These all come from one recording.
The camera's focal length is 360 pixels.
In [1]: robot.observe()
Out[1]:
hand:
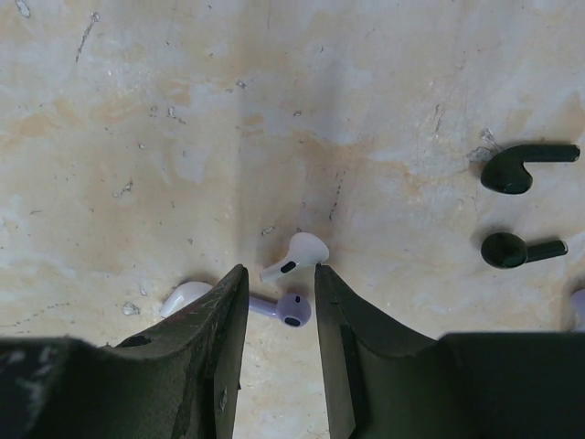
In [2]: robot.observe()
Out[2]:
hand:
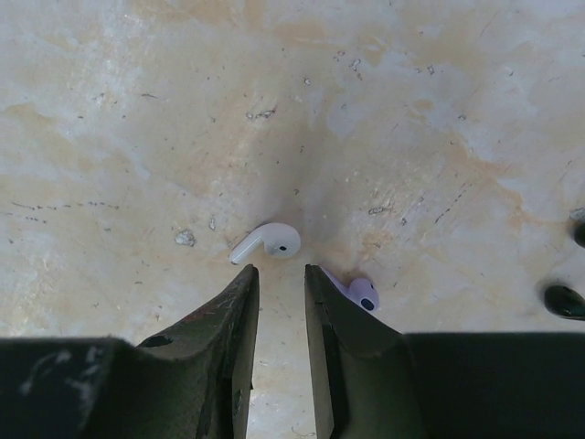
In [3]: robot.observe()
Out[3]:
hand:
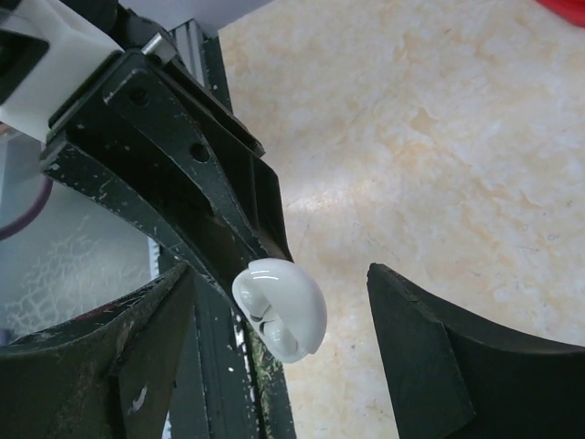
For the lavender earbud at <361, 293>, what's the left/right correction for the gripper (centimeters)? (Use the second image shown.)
3.3 centimetres to the right or so.
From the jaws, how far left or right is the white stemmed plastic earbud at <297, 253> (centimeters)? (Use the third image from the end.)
0.6 centimetres to the right or so.
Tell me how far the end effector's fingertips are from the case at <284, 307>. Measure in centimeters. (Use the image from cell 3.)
I'd put it at 1.5 centimetres.
